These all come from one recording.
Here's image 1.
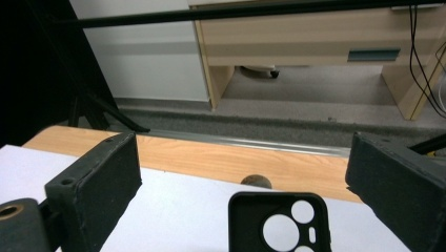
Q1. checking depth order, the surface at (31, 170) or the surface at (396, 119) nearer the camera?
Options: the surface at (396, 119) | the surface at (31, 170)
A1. the surface at (31, 170)

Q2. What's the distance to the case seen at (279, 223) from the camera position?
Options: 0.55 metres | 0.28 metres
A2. 0.28 metres

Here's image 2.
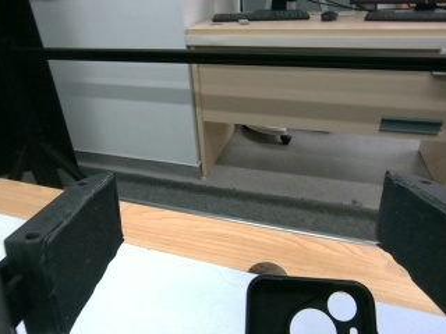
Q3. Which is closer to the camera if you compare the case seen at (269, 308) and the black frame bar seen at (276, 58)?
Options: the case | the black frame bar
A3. the case

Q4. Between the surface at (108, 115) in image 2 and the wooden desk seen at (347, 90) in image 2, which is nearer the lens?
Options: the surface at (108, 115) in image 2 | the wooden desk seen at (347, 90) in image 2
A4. the wooden desk seen at (347, 90) in image 2

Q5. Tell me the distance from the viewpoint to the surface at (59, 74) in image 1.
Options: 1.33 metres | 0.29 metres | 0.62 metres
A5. 1.33 metres

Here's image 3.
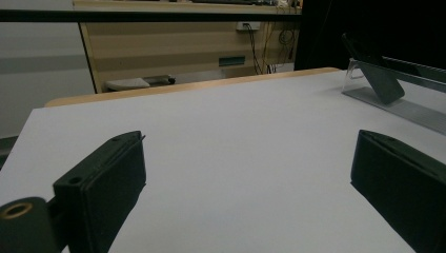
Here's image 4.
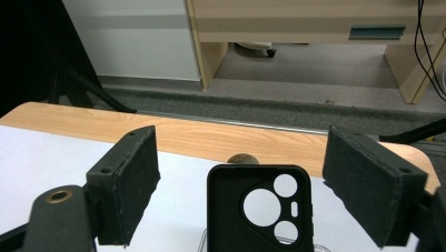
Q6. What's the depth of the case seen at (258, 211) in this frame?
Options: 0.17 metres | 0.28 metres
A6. 0.28 metres

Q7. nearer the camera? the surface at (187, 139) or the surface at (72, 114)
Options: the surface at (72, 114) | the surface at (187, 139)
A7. the surface at (187, 139)

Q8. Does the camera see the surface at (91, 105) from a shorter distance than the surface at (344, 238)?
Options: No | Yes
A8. No

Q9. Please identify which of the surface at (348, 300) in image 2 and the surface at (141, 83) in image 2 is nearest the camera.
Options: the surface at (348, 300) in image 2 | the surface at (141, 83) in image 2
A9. the surface at (348, 300) in image 2

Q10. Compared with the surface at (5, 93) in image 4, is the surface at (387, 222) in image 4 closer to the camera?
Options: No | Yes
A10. Yes

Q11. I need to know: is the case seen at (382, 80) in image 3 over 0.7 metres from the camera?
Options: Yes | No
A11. No

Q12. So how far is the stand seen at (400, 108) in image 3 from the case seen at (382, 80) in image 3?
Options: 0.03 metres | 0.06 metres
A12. 0.06 metres

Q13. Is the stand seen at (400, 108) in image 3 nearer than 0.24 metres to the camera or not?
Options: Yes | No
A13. No

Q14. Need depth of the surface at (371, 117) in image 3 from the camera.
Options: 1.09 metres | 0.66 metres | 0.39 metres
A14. 0.39 metres

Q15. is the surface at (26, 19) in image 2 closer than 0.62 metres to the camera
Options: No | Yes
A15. No

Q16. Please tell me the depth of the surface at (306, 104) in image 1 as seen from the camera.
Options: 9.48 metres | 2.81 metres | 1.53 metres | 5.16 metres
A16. 1.53 metres

